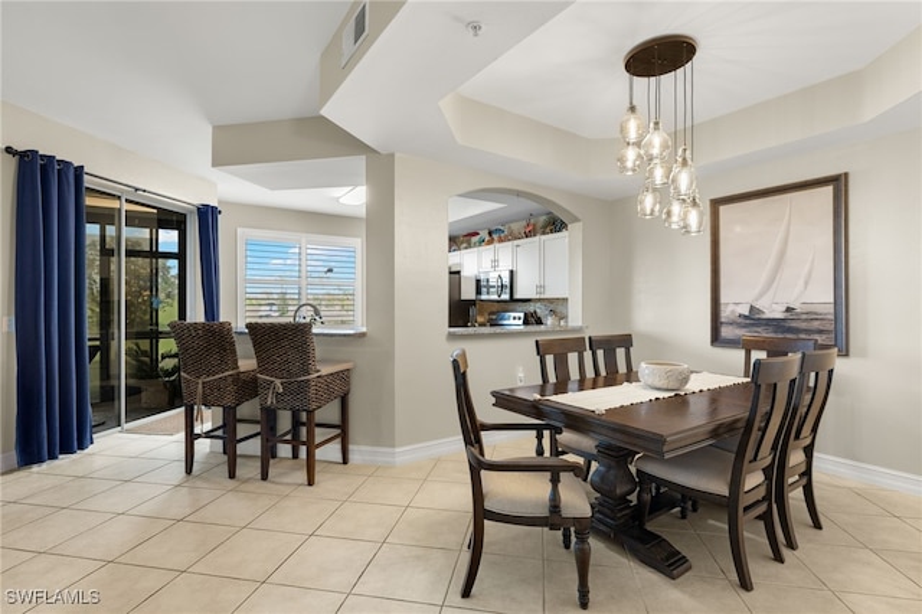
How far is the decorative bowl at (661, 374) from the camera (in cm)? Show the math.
Edge pixels: (638, 373), (690, 378)
Actual size ≈ 27.7 cm
Size in the image = sqrt((690 - 638)^2 + (378 - 373)^2) = 52 px
Focal length ≈ 430 px
Depth = focal length * actual size / size in the image = 430 * 27.7 / 52 = 229.1 cm
